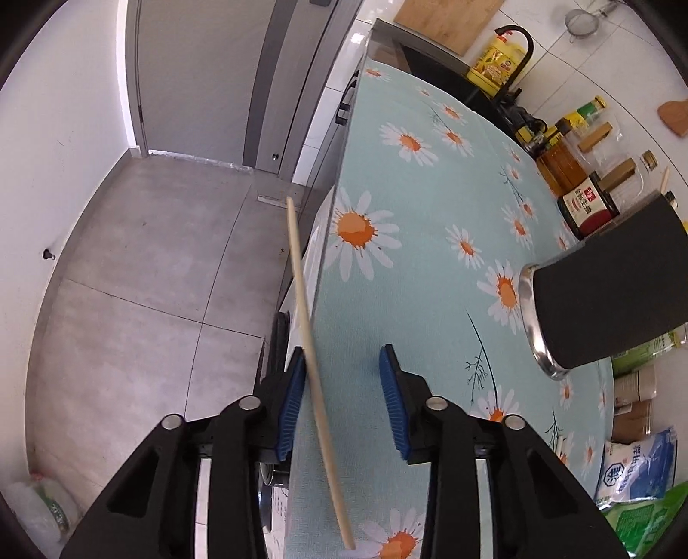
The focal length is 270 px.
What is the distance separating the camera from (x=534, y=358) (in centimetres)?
17.4

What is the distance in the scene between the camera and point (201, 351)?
84.0cm

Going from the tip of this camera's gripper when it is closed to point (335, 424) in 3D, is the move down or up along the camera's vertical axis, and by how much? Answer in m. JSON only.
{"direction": "down", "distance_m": 0.025}

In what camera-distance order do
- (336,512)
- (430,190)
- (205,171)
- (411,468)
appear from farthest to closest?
(205,171), (430,190), (411,468), (336,512)

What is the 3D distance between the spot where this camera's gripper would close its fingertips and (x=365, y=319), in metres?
0.02

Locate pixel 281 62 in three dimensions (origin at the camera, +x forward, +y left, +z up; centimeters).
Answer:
(68.0, 23.3, 81.0)

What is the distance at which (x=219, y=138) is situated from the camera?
3.300 feet

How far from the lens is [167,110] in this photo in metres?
0.81

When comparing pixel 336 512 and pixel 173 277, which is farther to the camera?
pixel 173 277

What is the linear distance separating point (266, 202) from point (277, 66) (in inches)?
24.97

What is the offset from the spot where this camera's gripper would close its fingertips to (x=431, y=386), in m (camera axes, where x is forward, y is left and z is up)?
(0.000, -0.047, -0.018)

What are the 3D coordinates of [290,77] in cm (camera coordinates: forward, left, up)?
(74.0, 20.6, 77.7)

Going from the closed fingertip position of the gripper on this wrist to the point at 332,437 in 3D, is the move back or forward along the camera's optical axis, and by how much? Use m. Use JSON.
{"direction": "back", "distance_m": 0.027}

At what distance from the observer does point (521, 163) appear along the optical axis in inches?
14.37

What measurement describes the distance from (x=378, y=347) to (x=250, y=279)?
3.167ft

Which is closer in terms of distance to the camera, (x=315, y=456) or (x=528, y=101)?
(x=315, y=456)

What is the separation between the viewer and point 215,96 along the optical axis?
79.1cm

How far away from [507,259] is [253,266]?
97.8cm

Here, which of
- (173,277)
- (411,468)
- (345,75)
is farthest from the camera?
(173,277)

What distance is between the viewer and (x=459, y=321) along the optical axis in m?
0.15

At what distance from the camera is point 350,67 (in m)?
0.69

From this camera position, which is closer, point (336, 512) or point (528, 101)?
point (336, 512)

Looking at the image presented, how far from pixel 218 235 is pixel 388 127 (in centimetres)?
99.9

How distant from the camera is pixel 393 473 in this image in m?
0.10

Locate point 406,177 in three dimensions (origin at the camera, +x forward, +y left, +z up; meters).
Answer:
(0.192, -0.047, 0.086)

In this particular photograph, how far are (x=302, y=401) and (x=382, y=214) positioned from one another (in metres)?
0.12

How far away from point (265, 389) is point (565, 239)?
0.46 metres
